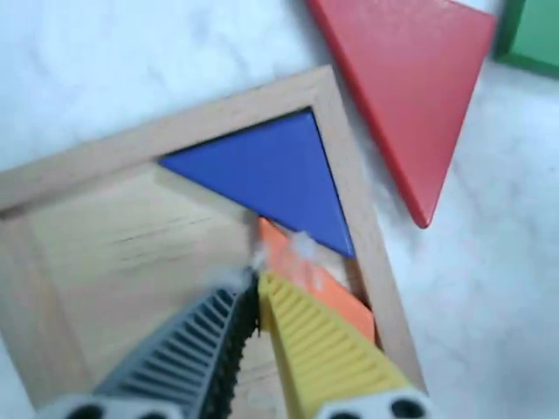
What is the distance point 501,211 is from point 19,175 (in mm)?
158

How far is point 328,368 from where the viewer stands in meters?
0.087

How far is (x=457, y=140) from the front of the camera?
123mm

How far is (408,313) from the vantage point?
5.41 inches

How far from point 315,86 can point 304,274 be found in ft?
0.191

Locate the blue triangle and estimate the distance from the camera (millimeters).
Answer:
(261,175), 122 millimeters

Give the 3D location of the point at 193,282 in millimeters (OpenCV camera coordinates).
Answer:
(-28, 24, 130)

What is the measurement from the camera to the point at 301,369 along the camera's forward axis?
0.087 m

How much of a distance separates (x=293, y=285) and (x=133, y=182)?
60 millimetres

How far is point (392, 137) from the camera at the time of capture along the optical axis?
0.122 m

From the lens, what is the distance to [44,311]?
0.127 metres

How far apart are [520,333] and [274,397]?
0.296 ft

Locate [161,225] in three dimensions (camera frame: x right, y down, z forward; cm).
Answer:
(-3.8, 0.5, 12.7)

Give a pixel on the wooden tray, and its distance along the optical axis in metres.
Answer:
(175, 131), 0.120 metres

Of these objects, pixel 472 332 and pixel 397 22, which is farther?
pixel 472 332

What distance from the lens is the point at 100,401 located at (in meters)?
0.074

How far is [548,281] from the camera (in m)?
0.140
